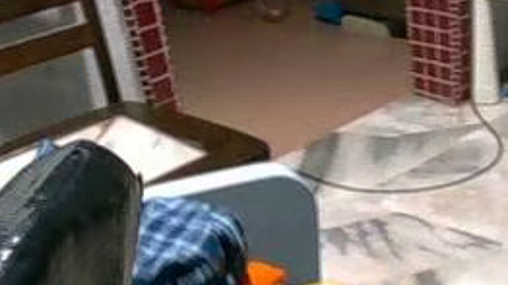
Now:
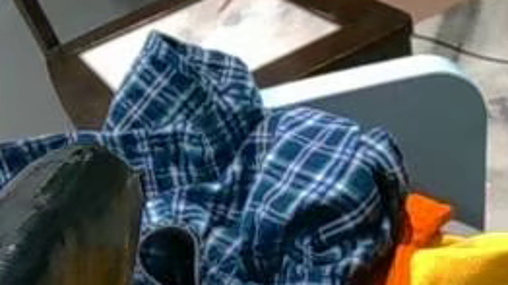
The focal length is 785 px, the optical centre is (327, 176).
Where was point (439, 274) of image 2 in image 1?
out of view
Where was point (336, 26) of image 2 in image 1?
[202, 152]
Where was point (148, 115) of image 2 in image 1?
hidden
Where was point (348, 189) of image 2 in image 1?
[200, 250]
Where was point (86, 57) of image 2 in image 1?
out of view
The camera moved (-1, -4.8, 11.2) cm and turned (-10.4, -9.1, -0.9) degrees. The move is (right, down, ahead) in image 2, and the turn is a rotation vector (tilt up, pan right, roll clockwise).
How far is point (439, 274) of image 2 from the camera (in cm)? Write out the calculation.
Match in image 1: out of view, so can't triangulate
Depth ≈ 35.9 cm
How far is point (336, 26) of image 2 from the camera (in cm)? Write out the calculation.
Match in image 1: (202, 152)
Lens distortion: small
With the camera's turn undone = (202, 152) rotated by (10.4, 9.1, 0.9) degrees = (328, 7)
Shift in y = 7 − 26 = -19 px
Pixels from centre = 7 − 176 = -169 px
Depth = (focal length × move down − pixels from centre × move ahead) ÷ shift = (785 × (-4.8) − (-169) × 11.2) ÷ (-19) = (-3768 − (-1892.8)) ÷ (-19) = -1875.2 ÷ (-19) = 98.7 cm
